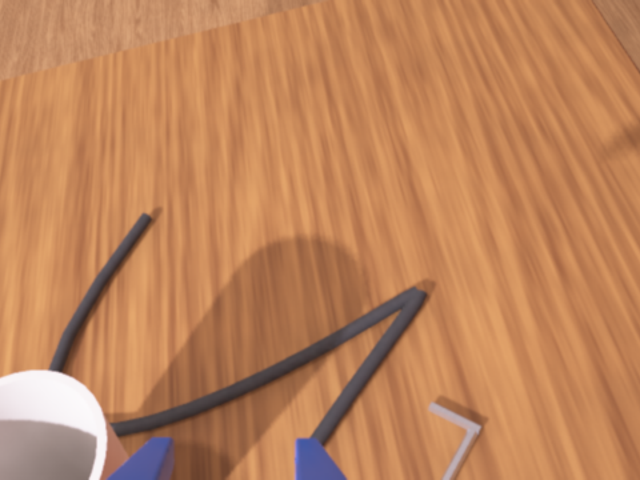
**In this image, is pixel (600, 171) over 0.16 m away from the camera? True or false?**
true

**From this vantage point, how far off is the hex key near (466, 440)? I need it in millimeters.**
Looks like 300 mm.

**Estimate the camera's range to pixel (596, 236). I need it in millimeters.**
Looks like 353 mm.

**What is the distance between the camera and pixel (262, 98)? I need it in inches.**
Looks like 17.8 in.

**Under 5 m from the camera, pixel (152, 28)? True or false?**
true

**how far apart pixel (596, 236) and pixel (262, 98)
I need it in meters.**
They're about 0.211 m apart.

